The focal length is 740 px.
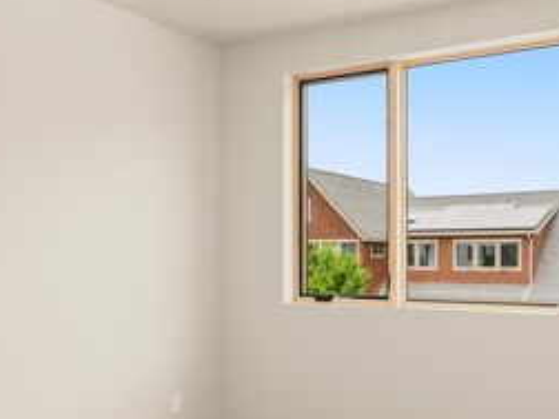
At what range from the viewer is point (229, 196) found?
4770mm

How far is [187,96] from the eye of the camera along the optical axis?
4593 mm

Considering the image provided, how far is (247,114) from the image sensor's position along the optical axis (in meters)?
4.72

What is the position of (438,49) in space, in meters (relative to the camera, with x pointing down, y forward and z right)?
(-0.86, 4.01, 0.87)

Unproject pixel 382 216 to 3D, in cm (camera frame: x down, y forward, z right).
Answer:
(4, 431, 61)

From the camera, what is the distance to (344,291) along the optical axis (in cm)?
440

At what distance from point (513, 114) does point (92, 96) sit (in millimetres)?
2230

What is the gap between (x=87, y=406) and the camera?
12.7 feet

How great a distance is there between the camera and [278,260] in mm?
4526

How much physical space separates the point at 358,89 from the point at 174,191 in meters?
1.26

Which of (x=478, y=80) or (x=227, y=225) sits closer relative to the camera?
(x=478, y=80)

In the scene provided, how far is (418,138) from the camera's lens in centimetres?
421

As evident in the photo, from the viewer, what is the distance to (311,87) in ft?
15.3

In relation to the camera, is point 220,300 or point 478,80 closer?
point 478,80

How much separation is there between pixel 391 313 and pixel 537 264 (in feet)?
2.76

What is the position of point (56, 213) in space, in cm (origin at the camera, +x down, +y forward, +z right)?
(3, 376, -111)

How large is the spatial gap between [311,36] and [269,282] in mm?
1508

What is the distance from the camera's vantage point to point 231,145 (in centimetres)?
478

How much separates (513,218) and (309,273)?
1.33m

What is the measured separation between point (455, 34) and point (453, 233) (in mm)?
1071
